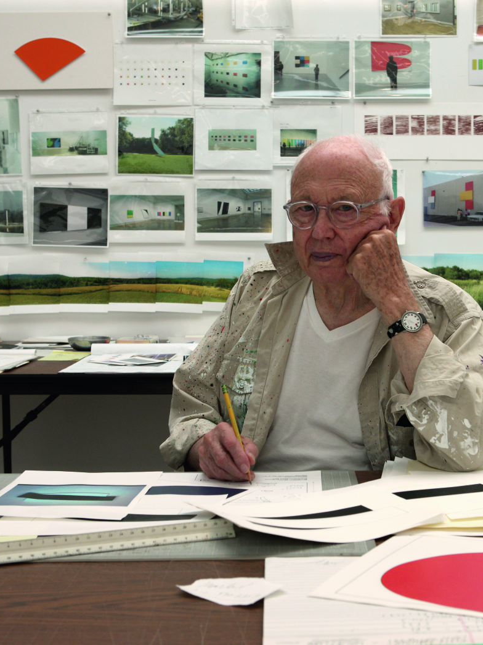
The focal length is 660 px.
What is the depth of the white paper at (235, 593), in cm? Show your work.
Edges: (178, 587), (280, 588)
Actual size ~ 10.7 cm
Size in the image = sqrt((280 - 178)**2 + (588 - 587)**2) = 102 px
Distance from the camera = focal length * actual size / size in the image = 660 * 10.7 / 102 = 69.2 cm
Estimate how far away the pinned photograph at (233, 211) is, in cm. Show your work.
Edges: (196, 211), (272, 211)
Actual size ~ 29.9 cm
Size in the image = 272 - 196 = 76 px
Distance from the camera = focal length * actual size / size in the image = 660 * 29.9 / 76 = 259.7 cm
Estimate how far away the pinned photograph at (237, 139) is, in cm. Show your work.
Edges: (194, 139), (272, 139)
Actual size ~ 30.5 cm
Size in the image = 272 - 194 = 78 px
Distance from the camera = focal length * actual size / size in the image = 660 * 30.5 / 78 = 258.1 cm
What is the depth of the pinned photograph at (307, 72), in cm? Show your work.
Edges: (273, 69), (349, 69)
Actual size ~ 29.2 cm
Size in the image = 349 - 273 = 76 px
Distance from the camera = focal length * actual size / size in the image = 660 * 29.2 / 76 = 253.6 cm
